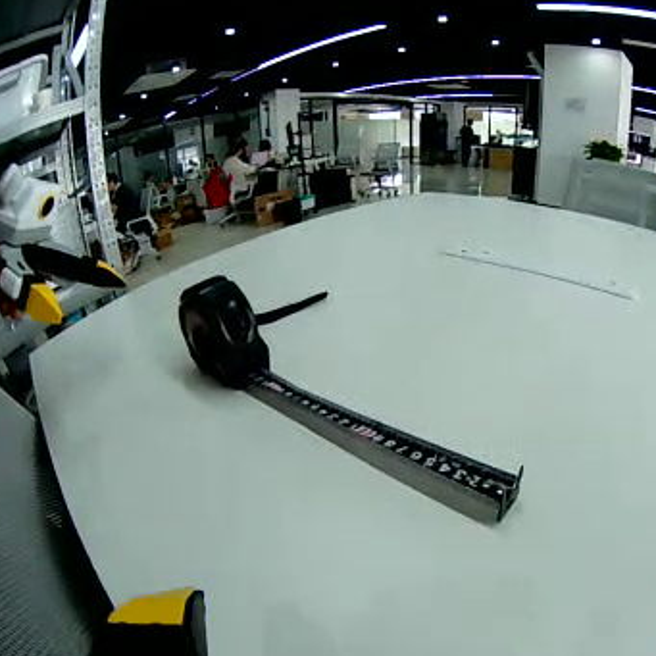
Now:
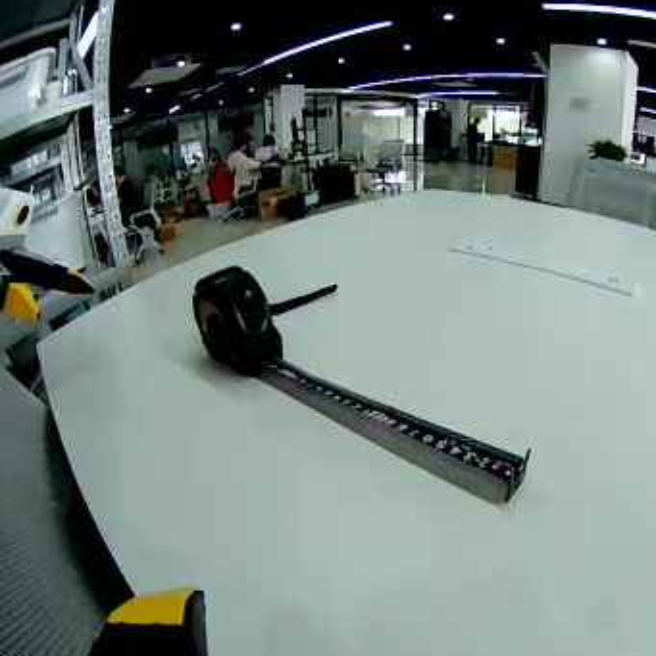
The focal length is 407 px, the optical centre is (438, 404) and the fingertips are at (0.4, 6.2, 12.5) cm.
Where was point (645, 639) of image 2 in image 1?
[643, 643]
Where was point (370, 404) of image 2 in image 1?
[357, 419]
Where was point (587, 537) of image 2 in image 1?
[583, 555]
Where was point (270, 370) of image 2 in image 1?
[256, 382]
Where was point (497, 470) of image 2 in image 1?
[489, 489]
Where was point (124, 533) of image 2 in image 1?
[110, 551]
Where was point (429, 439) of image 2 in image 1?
[418, 456]
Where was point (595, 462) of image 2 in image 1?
[591, 475]
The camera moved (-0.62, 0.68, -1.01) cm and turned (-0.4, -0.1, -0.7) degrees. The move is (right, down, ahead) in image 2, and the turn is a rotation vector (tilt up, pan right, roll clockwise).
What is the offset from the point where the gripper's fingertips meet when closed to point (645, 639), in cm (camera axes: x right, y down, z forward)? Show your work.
Same point in image 1: (643, 643)
Lens distortion: too large to triangulate
Depth ≈ 15.4 cm
Right of the camera ≈ 10.0 cm
Down from the camera ≈ 11.4 cm
From the fingertips = (right, down, depth) - fingertips = (10.0, 11.4, 15.4) - (0.4, 6.2, 12.5) = (9.6, 5.2, 2.9) cm
Between the fingers? no
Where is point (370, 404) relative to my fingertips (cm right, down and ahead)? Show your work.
Same point in image 1: (357, 419)
Lens distortion: too large to triangulate
Depth ≈ 28.0 cm
Right of the camera = (x - centre x) × depth / focal length = (370 - 438) × 28.0 / 407 = -4.7 cm
Down from the camera = (y - centre y) × depth / focal length = (404 - 404) × 28.0 / 407 = 0.0 cm
From the fingertips = (right, down, depth) - fingertips = (-4.7, 0.0, 28.0) - (0.4, 6.2, 12.5) = (-5.1, -6.2, 15.5) cm
Between the fingers? no
